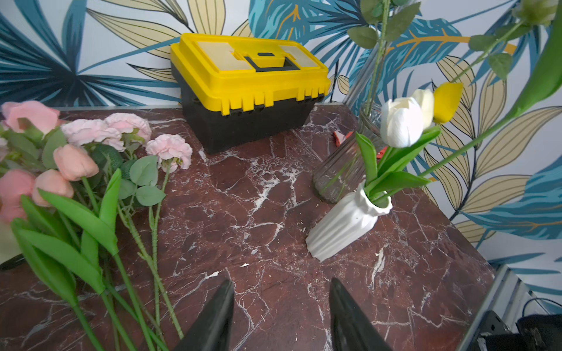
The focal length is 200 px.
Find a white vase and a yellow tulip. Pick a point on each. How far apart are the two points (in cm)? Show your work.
White vase: pixel (350, 220), depth ≈ 29.2 cm
Yellow tulip: pixel (447, 94), depth ≈ 22.6 cm
Difference across the image ≈ 17.5 cm
Depth difference = 29.2 − 22.6 = 6.6 cm
Total distance = √(difference across the image² + depth difference²) = √(17.5² + 6.6²) = 18.7 cm
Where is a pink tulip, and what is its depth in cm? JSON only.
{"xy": [77, 166], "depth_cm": 25.5}
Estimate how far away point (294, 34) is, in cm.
56.9
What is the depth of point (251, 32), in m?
0.51
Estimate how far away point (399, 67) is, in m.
0.72
